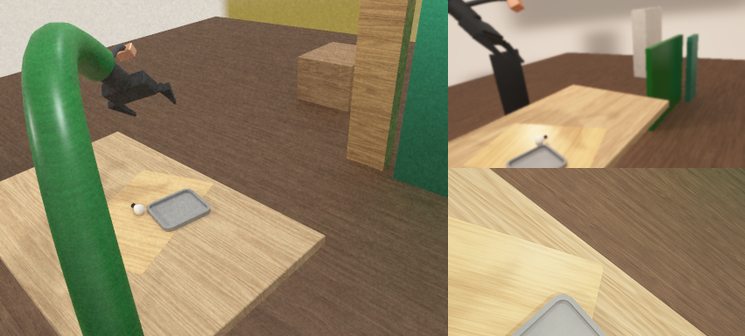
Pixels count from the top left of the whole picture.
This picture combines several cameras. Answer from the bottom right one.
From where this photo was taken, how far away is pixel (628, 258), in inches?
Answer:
About 51.6 inches
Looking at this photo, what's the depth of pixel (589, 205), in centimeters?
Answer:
About 134.3 centimeters
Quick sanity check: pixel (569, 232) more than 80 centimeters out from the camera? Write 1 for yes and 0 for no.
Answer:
0
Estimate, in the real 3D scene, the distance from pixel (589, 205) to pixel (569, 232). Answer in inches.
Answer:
About 35.4 inches
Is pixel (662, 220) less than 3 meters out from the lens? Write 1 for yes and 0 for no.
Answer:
1
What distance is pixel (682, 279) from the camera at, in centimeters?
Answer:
About 135.5 centimeters
